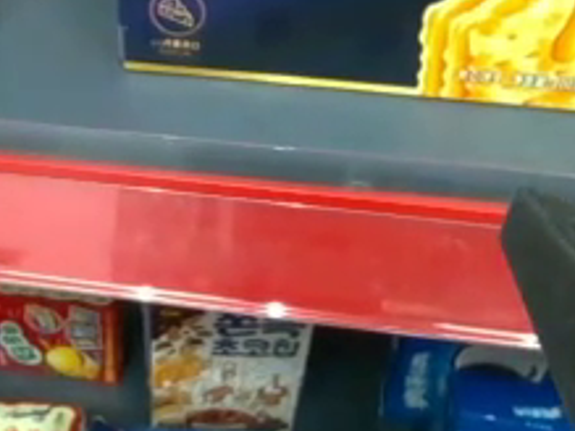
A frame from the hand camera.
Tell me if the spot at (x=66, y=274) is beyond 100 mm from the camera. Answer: yes
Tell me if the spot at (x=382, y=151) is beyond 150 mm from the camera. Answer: yes
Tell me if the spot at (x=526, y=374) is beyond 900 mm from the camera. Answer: no
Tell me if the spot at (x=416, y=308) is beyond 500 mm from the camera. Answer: no
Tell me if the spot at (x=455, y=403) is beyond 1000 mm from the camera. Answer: no
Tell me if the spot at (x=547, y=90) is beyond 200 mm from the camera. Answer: yes
